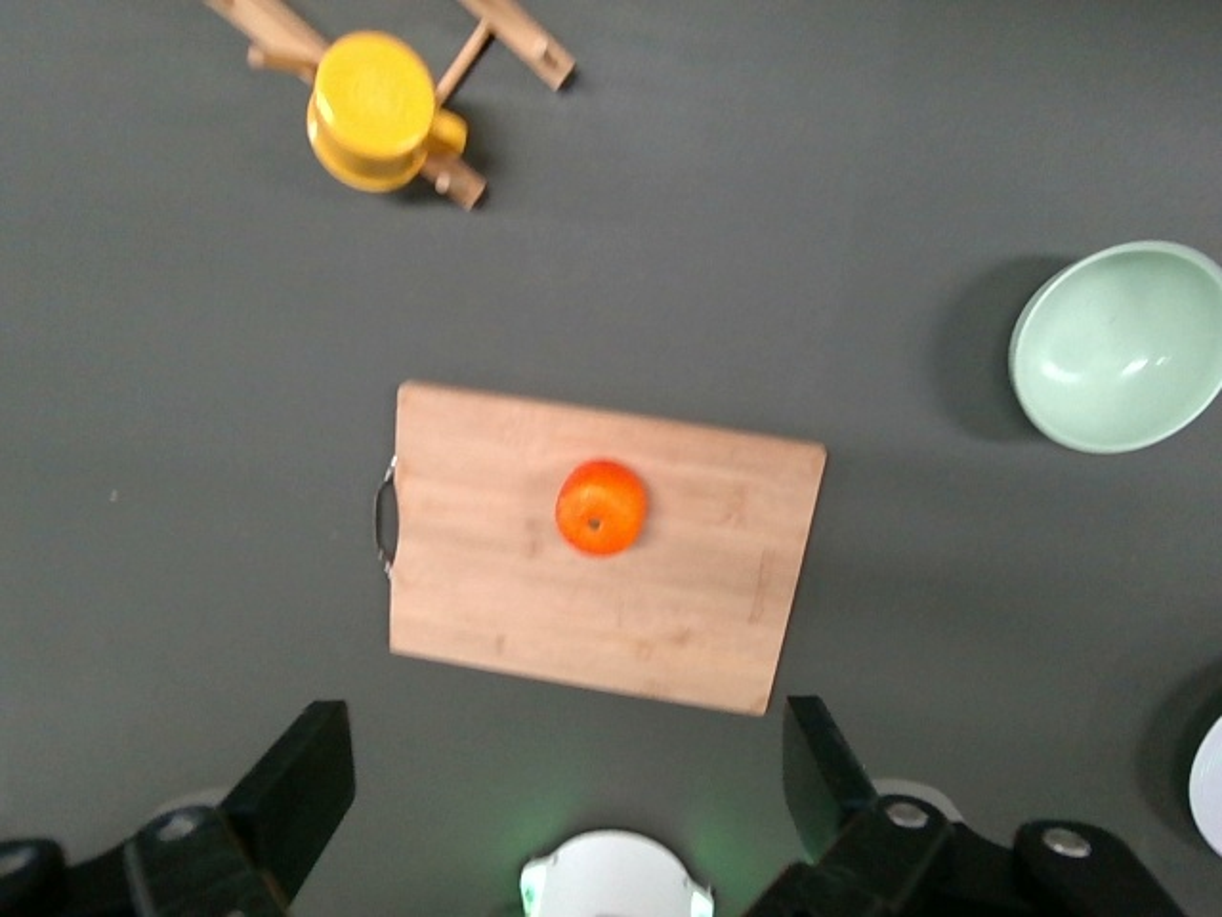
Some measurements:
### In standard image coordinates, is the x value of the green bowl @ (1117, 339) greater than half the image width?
yes

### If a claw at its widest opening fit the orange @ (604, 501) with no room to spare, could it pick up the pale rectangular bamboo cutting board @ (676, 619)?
no

